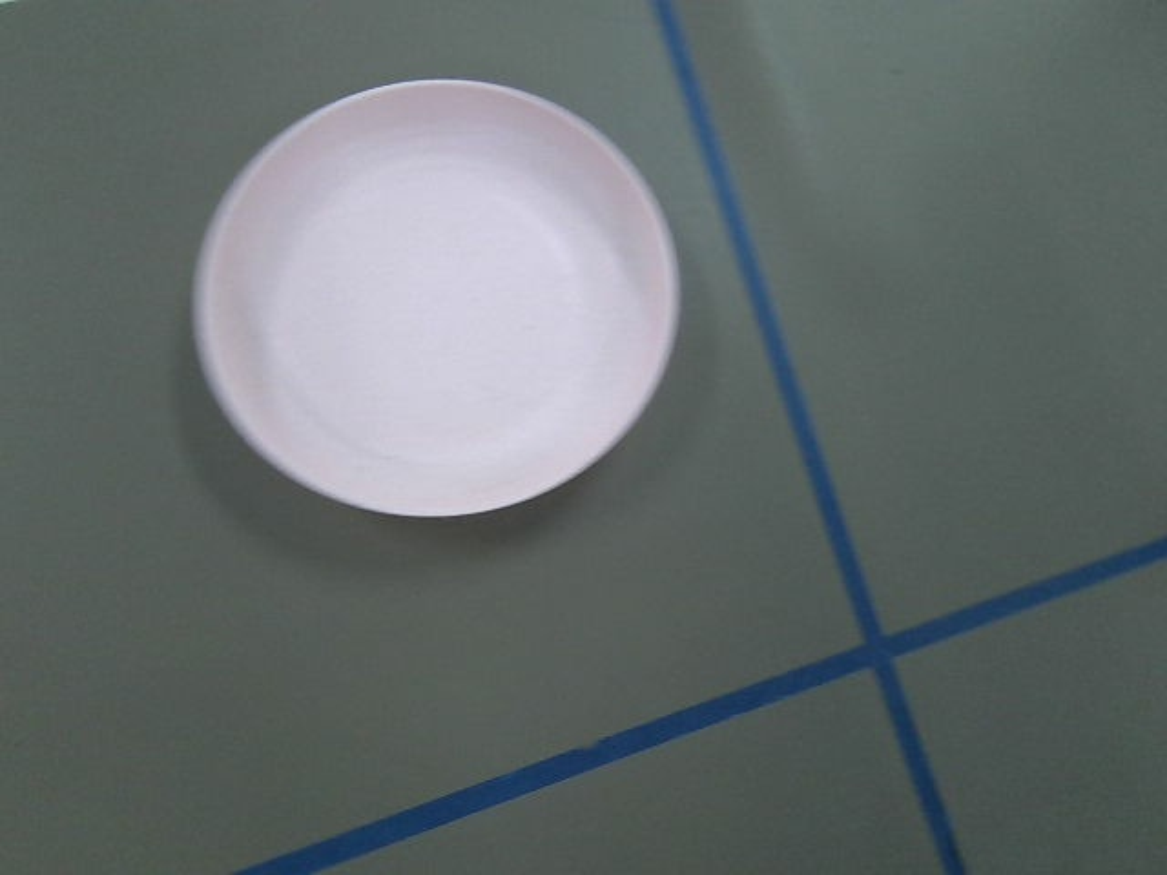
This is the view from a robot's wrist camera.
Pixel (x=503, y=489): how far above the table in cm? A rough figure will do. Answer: 2 centimetres.
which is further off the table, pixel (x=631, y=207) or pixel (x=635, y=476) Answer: Pixel (x=631, y=207).
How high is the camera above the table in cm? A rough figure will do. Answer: 36 centimetres.
